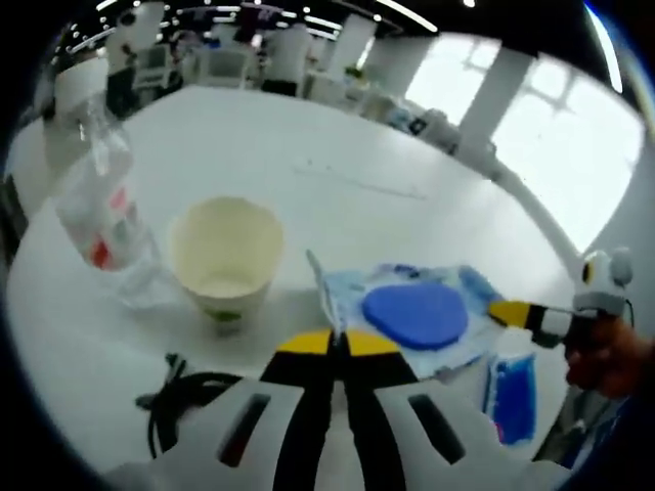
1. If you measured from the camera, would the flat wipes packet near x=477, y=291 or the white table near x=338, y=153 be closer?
flat wipes packet
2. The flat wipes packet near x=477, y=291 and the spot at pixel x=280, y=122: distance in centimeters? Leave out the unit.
52.7
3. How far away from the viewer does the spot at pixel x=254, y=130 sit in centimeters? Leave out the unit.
39.1
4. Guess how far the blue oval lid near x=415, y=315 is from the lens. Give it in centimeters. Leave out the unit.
16.0
